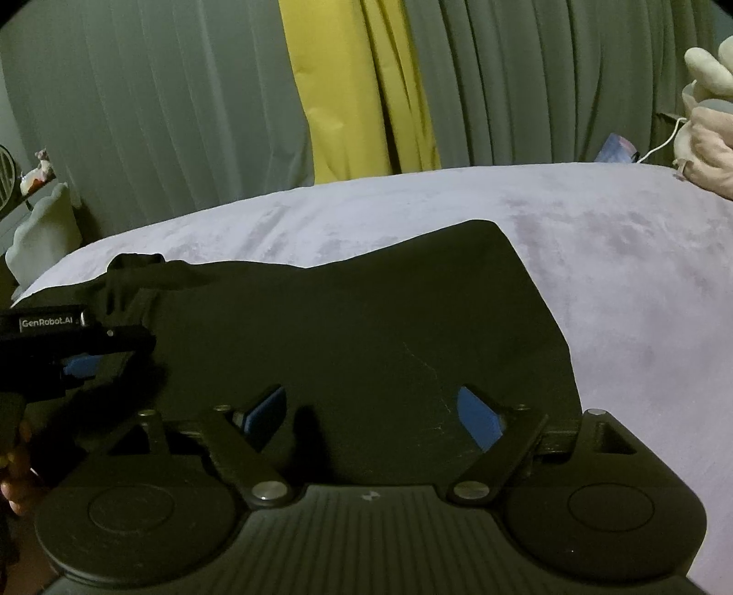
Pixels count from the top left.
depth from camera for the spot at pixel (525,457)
6.7 centimeters.

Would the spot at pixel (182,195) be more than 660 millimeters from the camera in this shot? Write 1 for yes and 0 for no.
1

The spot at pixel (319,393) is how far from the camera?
16.0 centimeters.

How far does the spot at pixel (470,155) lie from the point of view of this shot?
96.0 centimeters.

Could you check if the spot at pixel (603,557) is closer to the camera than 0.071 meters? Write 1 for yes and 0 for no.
1

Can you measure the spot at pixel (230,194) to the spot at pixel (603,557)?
126.6 centimeters.

